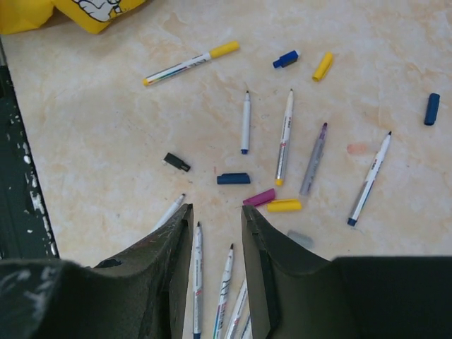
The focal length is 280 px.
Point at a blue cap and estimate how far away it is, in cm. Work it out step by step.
Pixel: (228, 178)
Edges: (217, 178), (249, 178)
Span in the image = 249 - 217 = 32 px
Actual span ≈ 4.1 cm
Distance = focal length × actual span / span in the image = 280 × 4.1 / 32 = 35.9 cm
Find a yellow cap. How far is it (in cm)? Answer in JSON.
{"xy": [323, 67], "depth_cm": 36.9}
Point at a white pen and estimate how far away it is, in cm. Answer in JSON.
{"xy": [228, 268], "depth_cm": 33.1}
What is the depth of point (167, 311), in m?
0.075
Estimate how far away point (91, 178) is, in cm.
36.1
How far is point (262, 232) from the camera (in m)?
0.103
